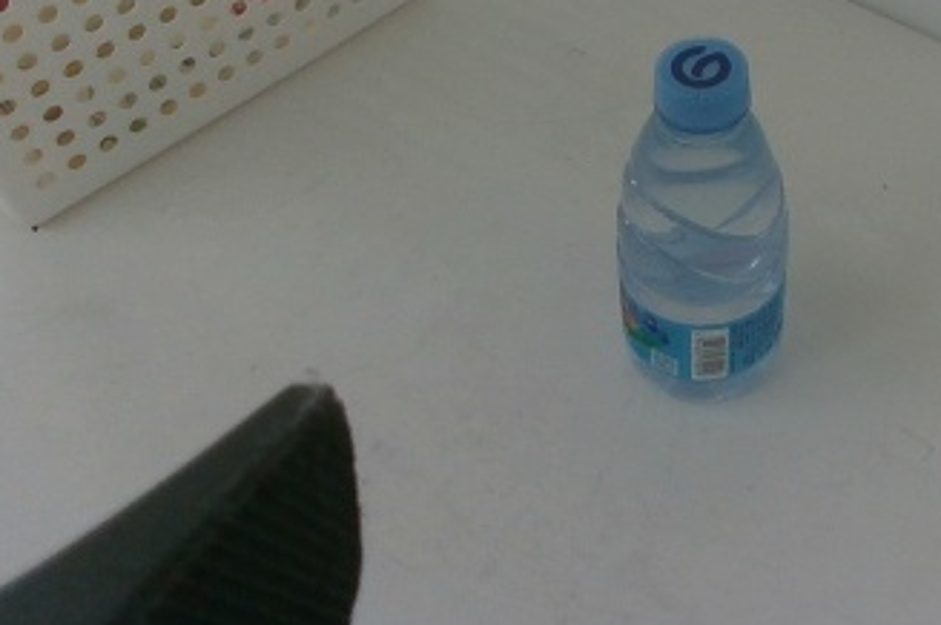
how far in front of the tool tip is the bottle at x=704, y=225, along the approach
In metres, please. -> approx. 0.306 metres
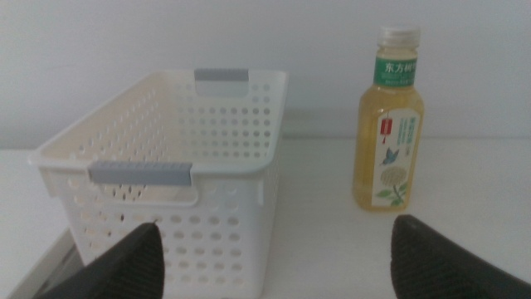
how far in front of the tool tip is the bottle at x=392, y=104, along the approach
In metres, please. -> approx. 0.259 metres
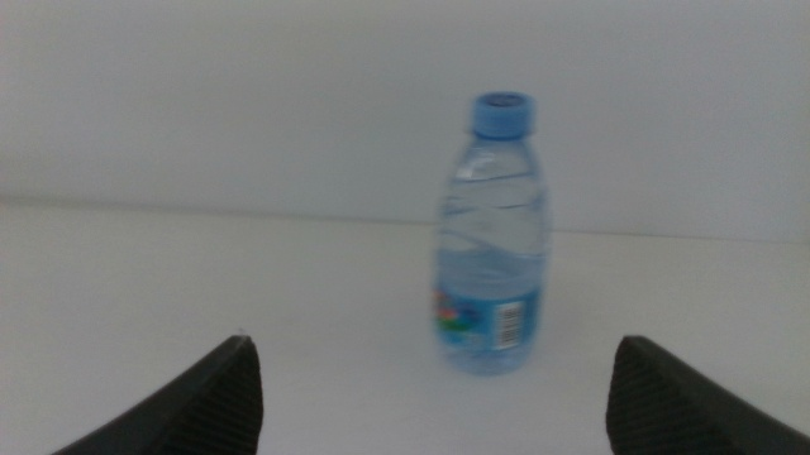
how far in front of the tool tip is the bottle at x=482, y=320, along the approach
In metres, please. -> approx. 0.197 metres
